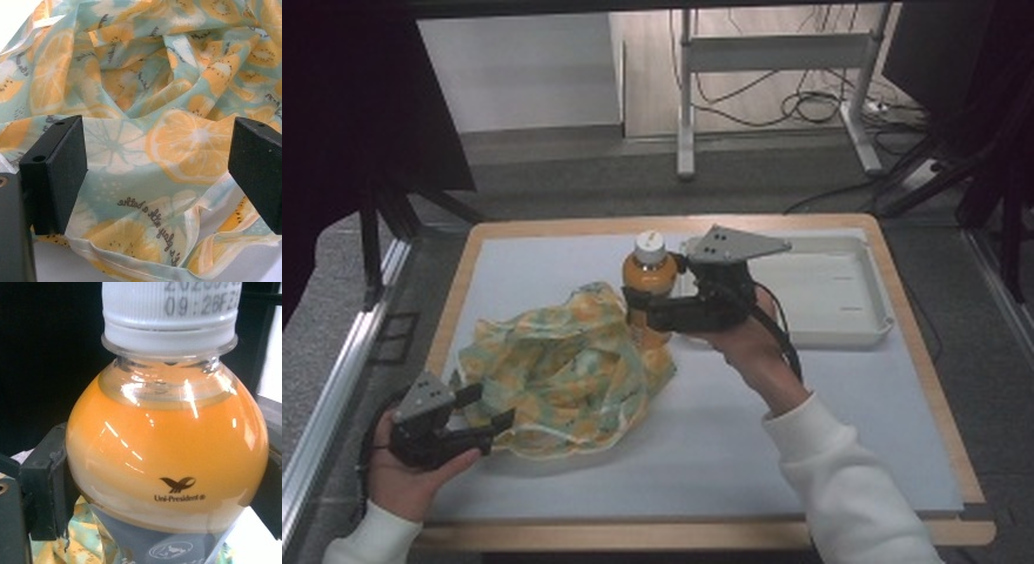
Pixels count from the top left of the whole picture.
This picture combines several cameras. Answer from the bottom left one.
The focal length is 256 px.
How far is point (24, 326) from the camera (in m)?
1.024
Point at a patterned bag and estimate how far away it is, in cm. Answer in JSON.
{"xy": [82, 538], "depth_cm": 28.1}
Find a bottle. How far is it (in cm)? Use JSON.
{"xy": [165, 453], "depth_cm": 6.2}
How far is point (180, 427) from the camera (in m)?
0.063
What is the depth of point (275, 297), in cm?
102.6
